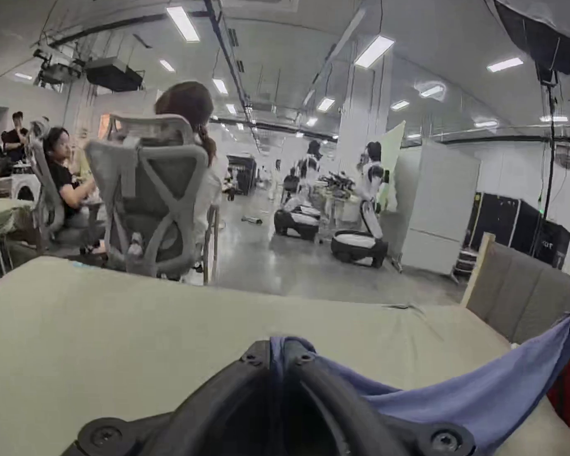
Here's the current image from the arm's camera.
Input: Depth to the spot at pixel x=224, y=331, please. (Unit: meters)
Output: approximately 0.556 meters
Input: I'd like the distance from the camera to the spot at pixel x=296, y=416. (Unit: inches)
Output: approximately 3.0 inches
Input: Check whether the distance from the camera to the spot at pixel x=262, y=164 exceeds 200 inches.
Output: yes
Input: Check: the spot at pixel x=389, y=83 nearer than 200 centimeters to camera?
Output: no
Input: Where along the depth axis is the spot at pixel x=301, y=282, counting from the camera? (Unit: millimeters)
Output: approximately 2205 millimeters
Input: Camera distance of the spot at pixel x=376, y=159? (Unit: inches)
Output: approximately 109.3 inches
